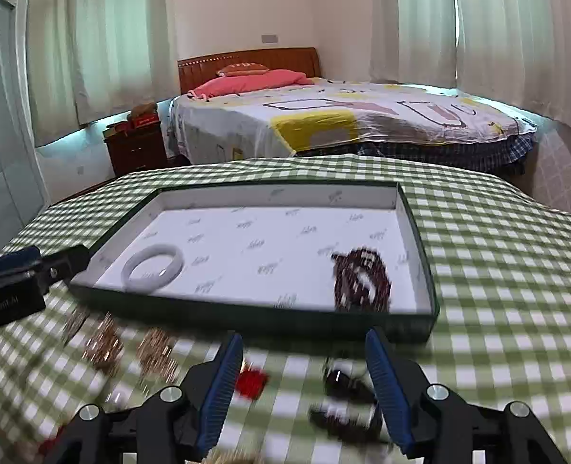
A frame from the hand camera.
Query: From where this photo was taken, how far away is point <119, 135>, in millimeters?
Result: 1858 mm.
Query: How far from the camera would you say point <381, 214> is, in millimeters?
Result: 332 mm.
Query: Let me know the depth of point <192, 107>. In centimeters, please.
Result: 145.4 cm.
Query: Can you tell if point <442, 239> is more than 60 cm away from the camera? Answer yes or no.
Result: No.
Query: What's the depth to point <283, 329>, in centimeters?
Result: 18.8 cm.
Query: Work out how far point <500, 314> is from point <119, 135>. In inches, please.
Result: 92.3 in.
